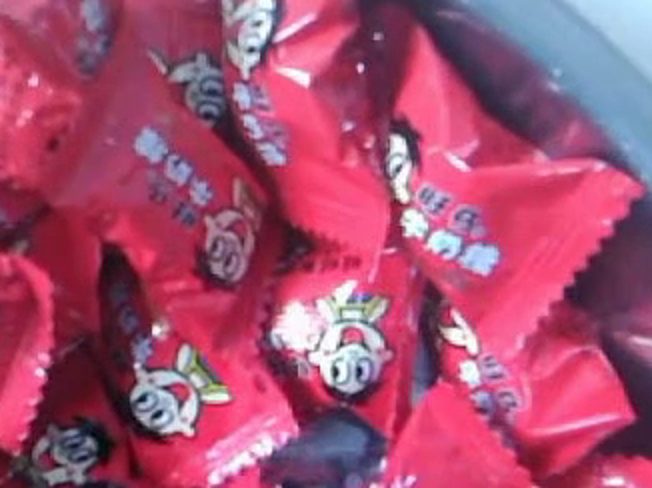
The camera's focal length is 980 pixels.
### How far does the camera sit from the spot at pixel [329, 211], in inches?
I'd say 5.6 in.

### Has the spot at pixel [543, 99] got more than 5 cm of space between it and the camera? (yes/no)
Yes.

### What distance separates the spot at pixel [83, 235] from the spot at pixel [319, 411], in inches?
It's about 1.7 in.

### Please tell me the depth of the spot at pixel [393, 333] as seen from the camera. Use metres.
Close to 0.144 m.

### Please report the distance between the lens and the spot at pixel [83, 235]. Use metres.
Roughly 0.141 m from the viewpoint.

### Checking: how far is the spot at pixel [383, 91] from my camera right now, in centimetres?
It's about 13.7 cm away.

